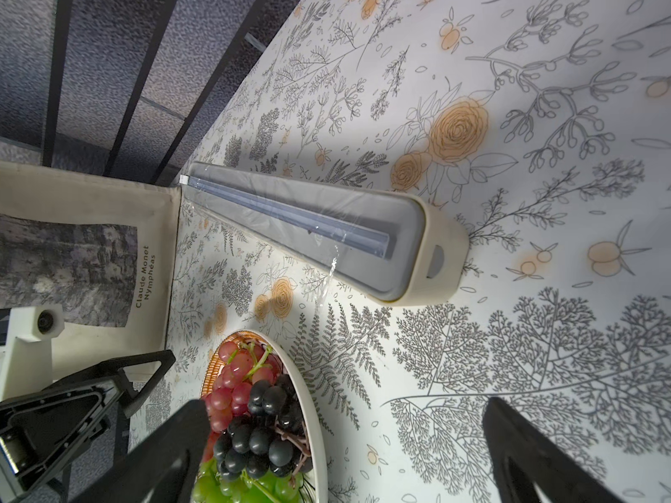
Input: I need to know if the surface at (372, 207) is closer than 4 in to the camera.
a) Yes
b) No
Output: b
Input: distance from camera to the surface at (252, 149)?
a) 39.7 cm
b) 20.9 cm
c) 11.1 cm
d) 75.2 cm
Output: a
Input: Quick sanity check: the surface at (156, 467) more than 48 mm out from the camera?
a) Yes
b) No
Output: a
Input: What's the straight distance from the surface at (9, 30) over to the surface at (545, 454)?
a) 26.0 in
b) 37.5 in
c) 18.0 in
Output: a
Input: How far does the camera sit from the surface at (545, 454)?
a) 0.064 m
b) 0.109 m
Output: a
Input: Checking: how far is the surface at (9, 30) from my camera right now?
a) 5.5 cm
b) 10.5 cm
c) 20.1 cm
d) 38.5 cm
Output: d
